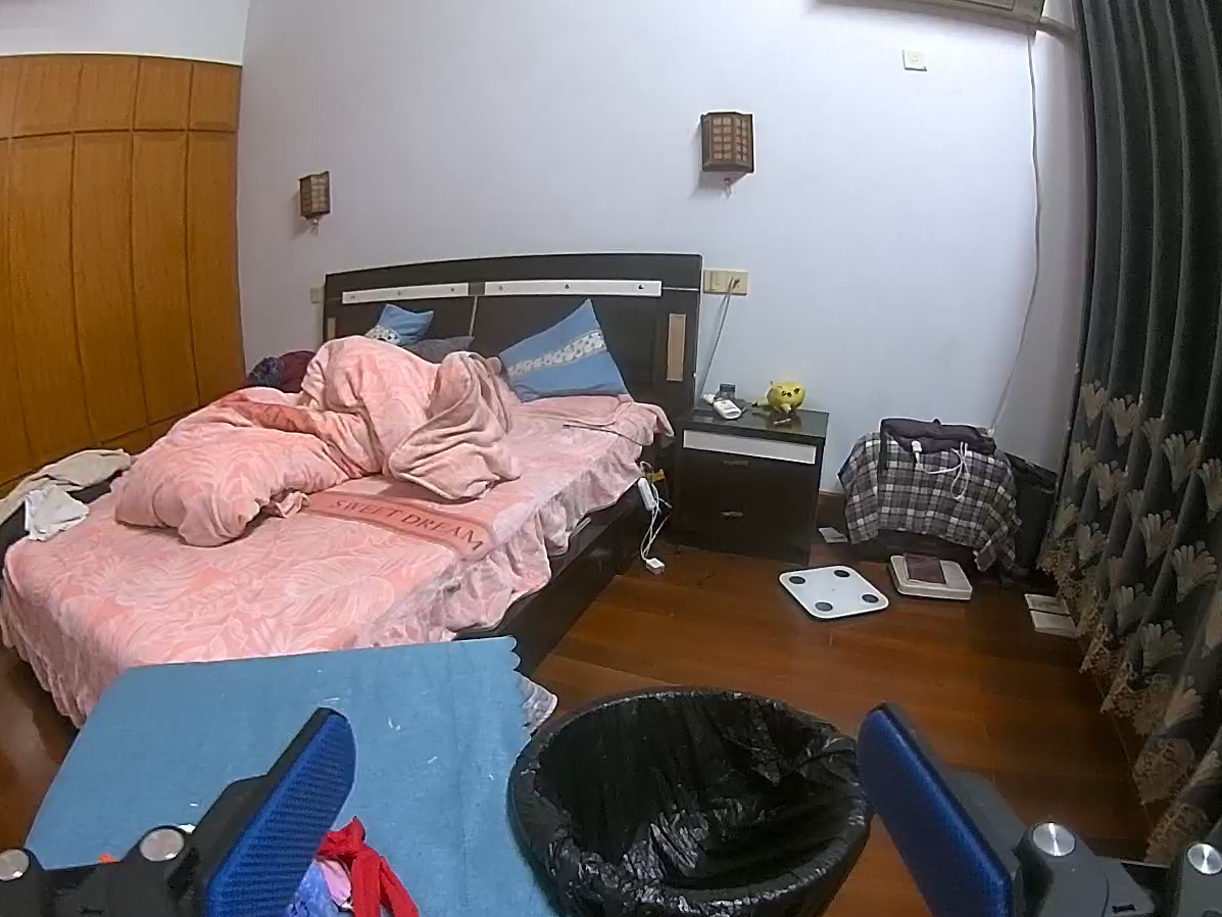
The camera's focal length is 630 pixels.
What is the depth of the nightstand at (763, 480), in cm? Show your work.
Actual size ≈ 50.7 cm
Edges: (673, 467), (819, 489)
Apparent size = √((819 − 673)² + (489 − 467)²) = 148 px
Distance from the camera = focal length × actual size / apparent size = 630 × 50.7 / 148 = 215.8 cm
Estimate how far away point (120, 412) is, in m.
2.601
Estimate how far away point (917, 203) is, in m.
1.855
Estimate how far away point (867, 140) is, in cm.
183.1
